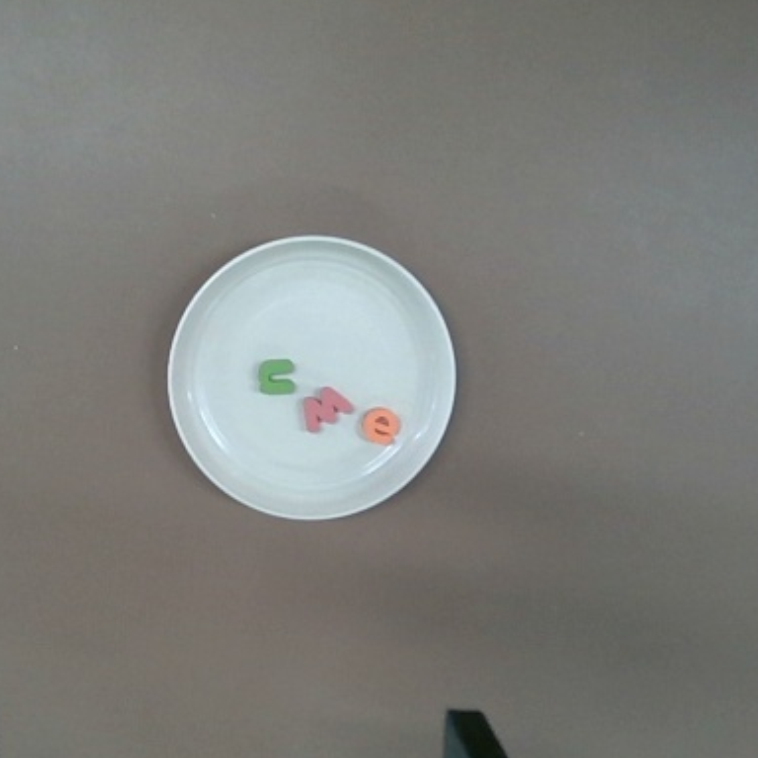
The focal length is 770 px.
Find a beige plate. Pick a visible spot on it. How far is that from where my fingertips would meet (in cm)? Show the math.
Where the fingertips would meet: pixel (227, 727), depth ≈ 16.4 cm
Beige plate: pixel (212, 437), depth ≈ 55.2 cm
Forward = object depth - fingertip depth = 55.2 - 16.4 = 38.8 cm
Right of the fingertips ≈ -3.6 cm
Down from the fingertips ≈ -6.8 cm
Distance = sqrt(forward^2 + right^2 + down^2) = sqrt(38.8^2 + (-3.6)^2 + (-6.8)^2) = 39.6 cm
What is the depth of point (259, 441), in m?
0.558
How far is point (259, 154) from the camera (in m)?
0.515
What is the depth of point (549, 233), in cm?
52.2
